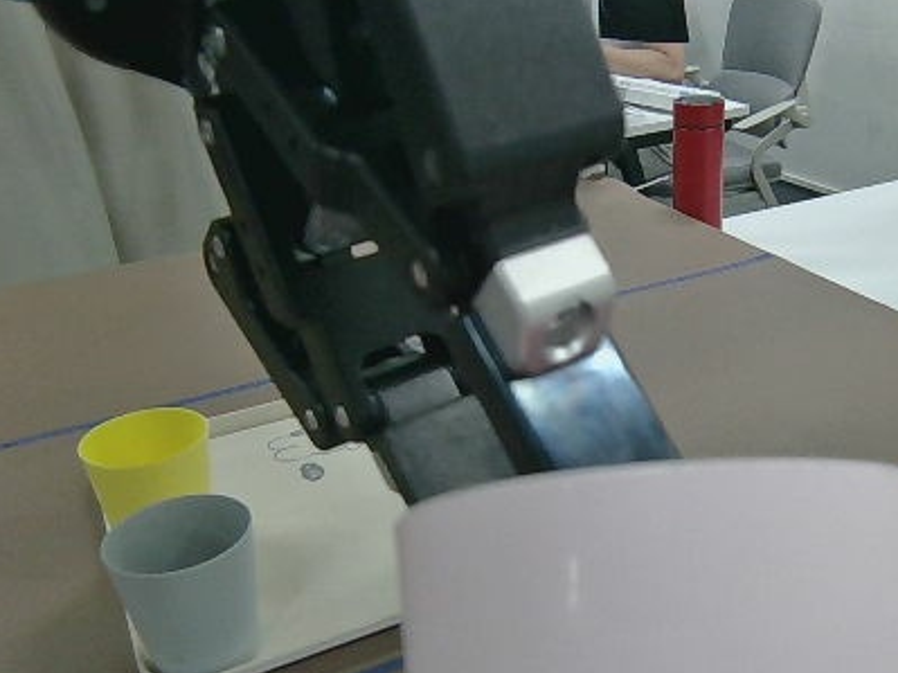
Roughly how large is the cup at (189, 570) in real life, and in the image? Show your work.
Physical size: about 9.9 cm
Edge pixels: (163, 503), (228, 666)
Apparent size = sqrt((228 - 163)^2 + (666 - 503)^2) = 175 px
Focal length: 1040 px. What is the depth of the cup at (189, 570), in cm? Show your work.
Distance from the camera = focal length * physical size / apparent size = 1040 * 9.9 / 175 = 58.8 cm
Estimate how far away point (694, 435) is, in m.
0.802
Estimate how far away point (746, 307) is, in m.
1.020
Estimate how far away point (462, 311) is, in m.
0.178
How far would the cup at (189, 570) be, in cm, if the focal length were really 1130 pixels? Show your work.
Distance from the camera = focal length * physical size / apparent size = 1130 * 9.9 / 175 = 63.9 cm
